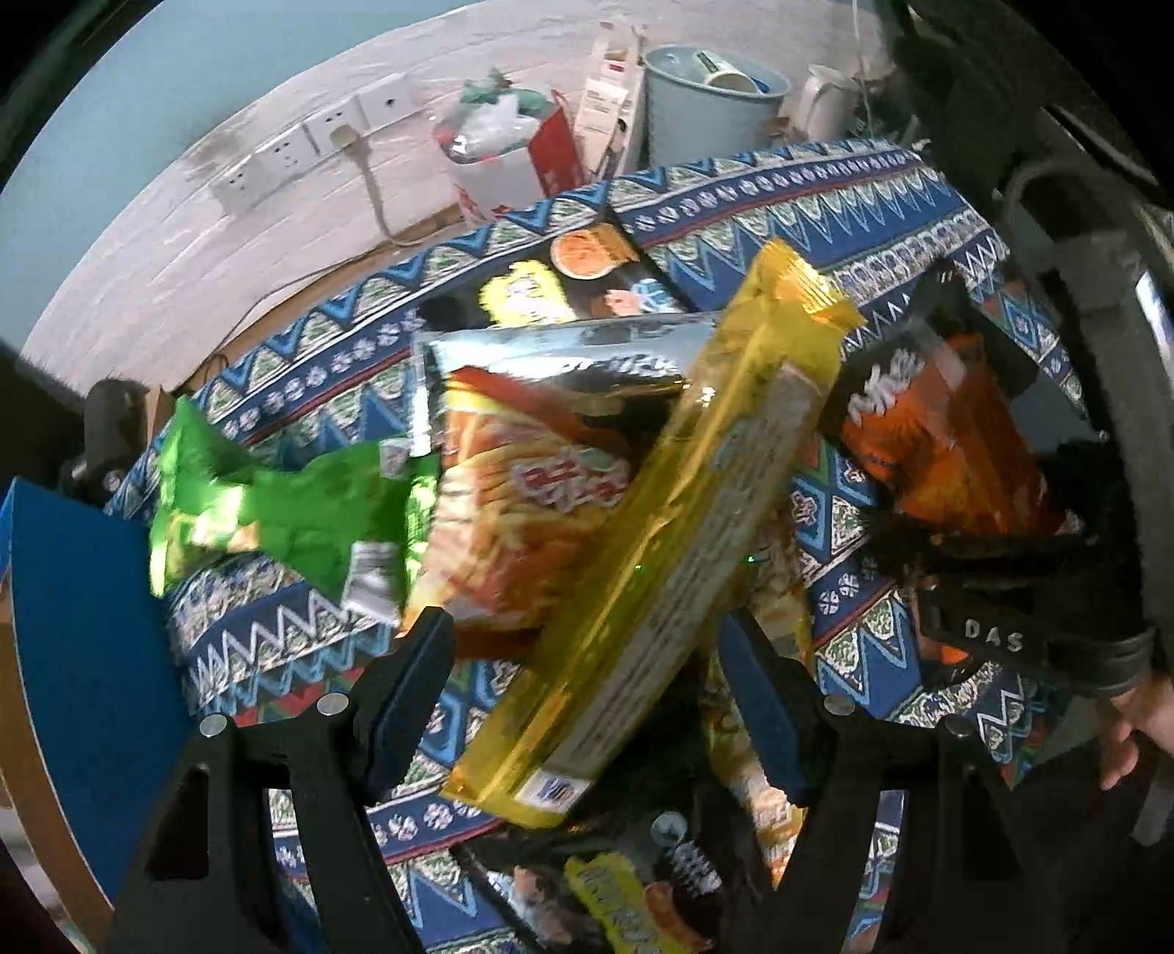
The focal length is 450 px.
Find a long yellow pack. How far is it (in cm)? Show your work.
Position in the image: (674, 544)
Edge pixels: (612, 517), (730, 587)
Span in pixels = √((730 − 612)² + (587 − 517)²) = 137 px
Real span ≈ 3.5 cm
Depth = focal length × real span ÷ span in pixels = 450 × 3.5 ÷ 137 = 11.5 cm
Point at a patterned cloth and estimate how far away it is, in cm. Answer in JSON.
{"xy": [258, 643], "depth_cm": 13.4}
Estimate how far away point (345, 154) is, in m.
0.43
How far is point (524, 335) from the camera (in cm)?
13.3
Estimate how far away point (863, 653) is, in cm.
14.2
